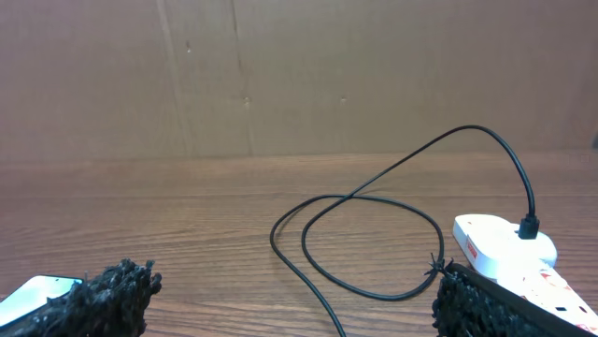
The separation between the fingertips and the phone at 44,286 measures 0.388 m.
